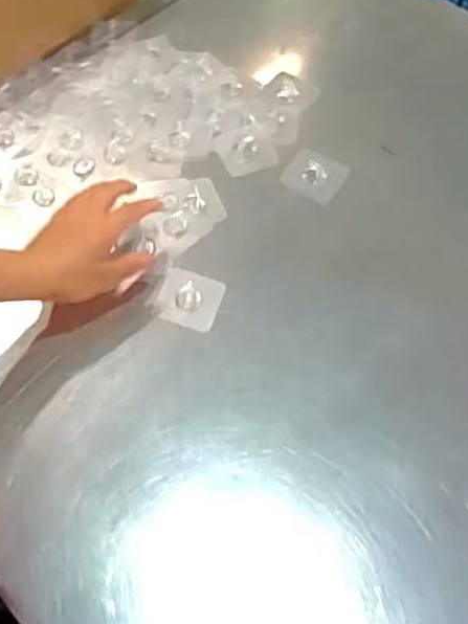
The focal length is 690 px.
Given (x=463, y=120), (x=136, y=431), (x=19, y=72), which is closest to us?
(x=136, y=431)

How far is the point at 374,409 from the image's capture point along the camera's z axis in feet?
1.966

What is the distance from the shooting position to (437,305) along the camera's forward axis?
65.2cm

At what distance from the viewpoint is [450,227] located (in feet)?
2.285

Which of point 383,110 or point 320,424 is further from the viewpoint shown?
point 383,110

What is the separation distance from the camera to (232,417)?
0.587 meters

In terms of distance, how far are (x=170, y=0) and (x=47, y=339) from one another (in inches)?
19.80

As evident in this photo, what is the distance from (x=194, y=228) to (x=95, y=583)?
1.067 feet

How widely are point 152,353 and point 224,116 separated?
28.7 cm

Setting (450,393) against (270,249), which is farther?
(270,249)

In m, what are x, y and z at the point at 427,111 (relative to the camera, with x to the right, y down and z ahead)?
(0.238, -0.254, 0.880)

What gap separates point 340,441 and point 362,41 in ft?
1.823

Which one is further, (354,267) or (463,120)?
(463,120)

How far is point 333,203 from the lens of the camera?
705 millimetres

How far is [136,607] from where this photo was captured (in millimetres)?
514

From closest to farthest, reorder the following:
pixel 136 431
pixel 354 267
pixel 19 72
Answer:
pixel 136 431, pixel 354 267, pixel 19 72

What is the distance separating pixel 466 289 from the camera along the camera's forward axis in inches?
26.27

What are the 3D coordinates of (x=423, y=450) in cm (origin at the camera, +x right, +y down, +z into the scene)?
(14.7, 10.7, 58.6)

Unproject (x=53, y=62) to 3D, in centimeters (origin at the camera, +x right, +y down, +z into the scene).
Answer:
(-21.4, -29.9, 77.7)

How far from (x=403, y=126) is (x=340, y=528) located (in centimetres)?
53.1

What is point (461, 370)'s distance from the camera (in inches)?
24.11

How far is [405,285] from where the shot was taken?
2.168ft

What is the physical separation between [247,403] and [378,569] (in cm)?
15.4
